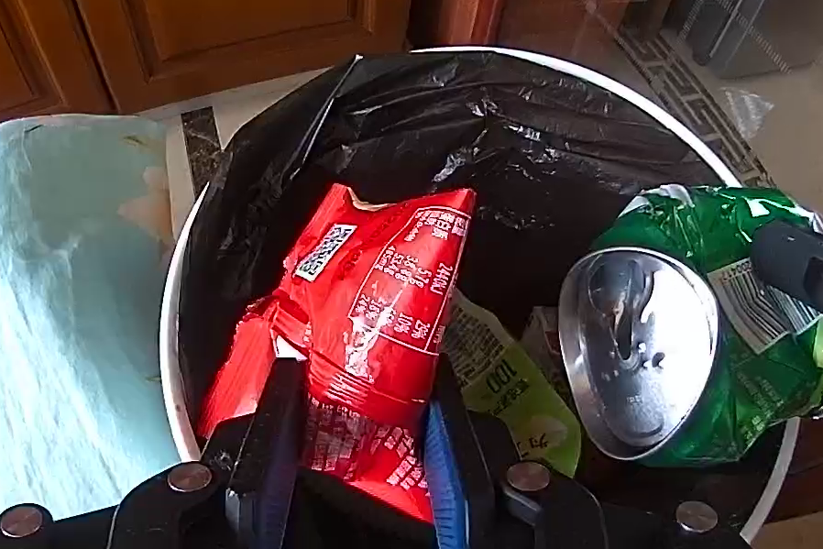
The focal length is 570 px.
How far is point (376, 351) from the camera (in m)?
0.101
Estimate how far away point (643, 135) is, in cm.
19.0
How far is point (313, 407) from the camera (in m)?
0.106
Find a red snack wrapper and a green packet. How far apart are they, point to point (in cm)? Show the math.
Red snack wrapper: at (359, 300), depth: about 10.6 cm
Green packet: at (782, 366), depth: about 10.2 cm
Offset in the image plane: about 10.1 cm
Depth offset = 10.6 - 10.2 = 0.4 cm
Straight-line distance = sqrt(offset in the image plane^2 + depth offset^2) = sqrt(10.1^2 + 0.4^2) = 10.1 cm
